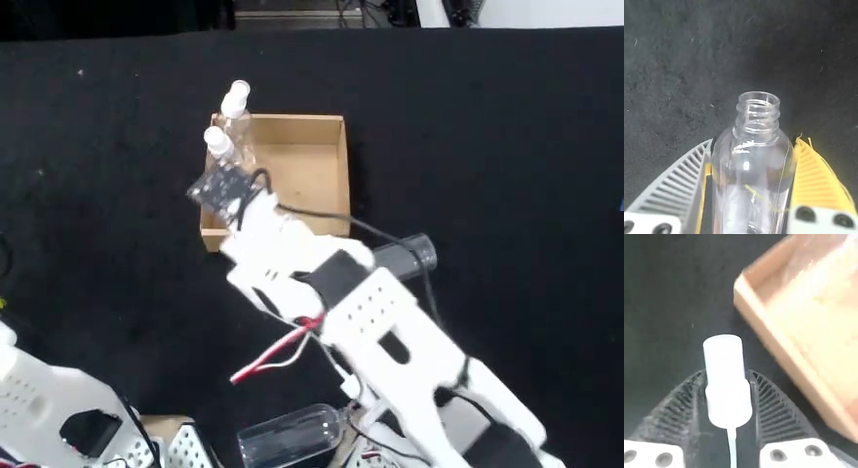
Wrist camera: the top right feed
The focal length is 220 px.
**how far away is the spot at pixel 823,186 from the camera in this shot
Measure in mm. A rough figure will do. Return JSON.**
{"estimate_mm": 96}

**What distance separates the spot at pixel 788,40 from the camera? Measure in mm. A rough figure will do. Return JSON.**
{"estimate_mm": 151}

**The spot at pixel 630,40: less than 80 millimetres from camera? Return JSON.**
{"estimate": false}

